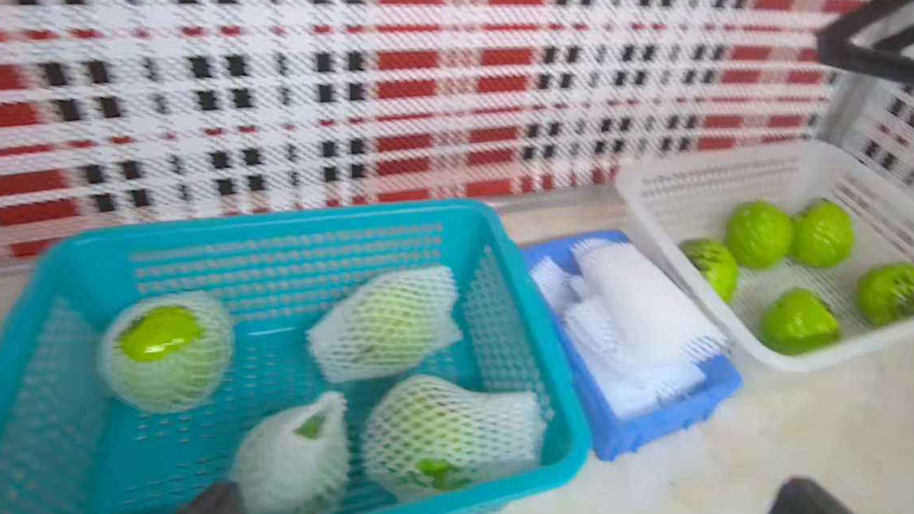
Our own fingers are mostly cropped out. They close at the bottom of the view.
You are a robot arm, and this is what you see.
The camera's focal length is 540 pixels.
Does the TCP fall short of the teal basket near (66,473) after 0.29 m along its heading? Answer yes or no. no
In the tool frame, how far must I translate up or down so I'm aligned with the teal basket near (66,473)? 8.5 in down
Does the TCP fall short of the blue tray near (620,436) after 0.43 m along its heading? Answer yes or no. no
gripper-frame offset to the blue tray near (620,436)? 3.4 in to the right, 9.9 in down, 9.3 in forward
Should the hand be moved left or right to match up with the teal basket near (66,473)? left
